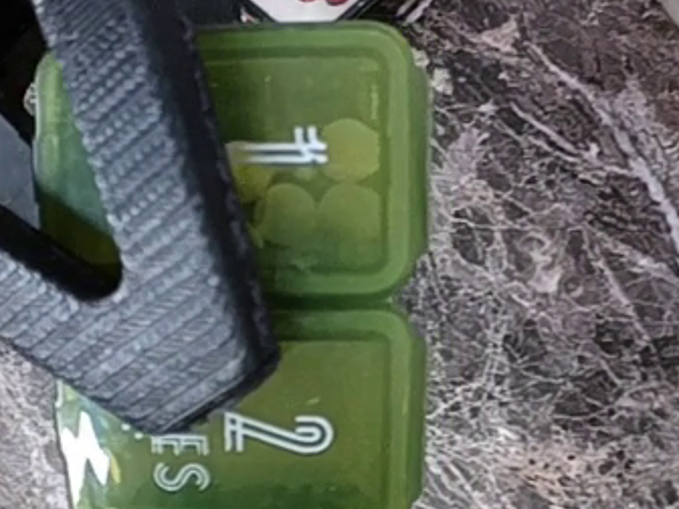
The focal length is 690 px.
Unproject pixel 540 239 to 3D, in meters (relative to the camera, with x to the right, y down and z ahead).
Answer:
(0.066, -0.005, 0.222)

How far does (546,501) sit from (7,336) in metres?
0.183

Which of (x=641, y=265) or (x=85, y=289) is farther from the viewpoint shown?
(x=641, y=265)

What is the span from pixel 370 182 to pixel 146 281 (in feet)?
0.077

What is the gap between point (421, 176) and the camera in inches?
2.69

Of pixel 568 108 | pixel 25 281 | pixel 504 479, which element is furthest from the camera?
pixel 568 108

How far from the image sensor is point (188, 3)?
9.4cm

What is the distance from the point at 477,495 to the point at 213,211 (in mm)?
176

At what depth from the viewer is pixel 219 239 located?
62mm

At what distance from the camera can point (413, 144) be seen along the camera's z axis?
6.7cm

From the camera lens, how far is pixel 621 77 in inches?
8.90

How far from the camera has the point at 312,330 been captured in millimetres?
70

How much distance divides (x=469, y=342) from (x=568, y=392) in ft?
0.118

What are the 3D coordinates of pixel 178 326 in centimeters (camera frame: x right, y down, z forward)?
(-1.5, 0.7, 6.3)

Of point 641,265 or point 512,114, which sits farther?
point 512,114

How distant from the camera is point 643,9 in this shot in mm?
230

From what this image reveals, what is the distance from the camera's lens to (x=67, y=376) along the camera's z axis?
0.065 metres

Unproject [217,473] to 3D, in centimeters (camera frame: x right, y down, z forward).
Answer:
(-1.3, 2.4, 7.2)

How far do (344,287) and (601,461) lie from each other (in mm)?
166

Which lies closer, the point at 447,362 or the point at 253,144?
the point at 253,144

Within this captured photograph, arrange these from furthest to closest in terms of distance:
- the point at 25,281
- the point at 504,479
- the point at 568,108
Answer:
the point at 568,108, the point at 504,479, the point at 25,281

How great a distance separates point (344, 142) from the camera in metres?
0.067
